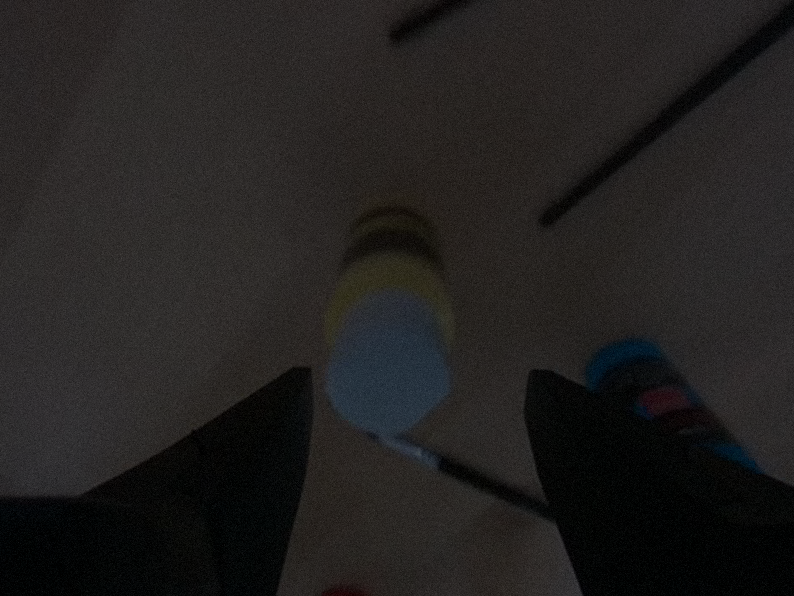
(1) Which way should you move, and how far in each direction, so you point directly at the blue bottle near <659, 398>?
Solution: Right by 8.7cm, down by 3.9cm.
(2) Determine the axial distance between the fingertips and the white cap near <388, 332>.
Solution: About 0.7cm.
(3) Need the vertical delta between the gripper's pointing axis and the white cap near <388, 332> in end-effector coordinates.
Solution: Up by 1.0cm.
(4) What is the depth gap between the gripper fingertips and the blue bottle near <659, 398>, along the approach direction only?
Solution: About 6.4cm.
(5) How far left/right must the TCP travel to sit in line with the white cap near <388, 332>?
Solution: Left by 0.6cm.
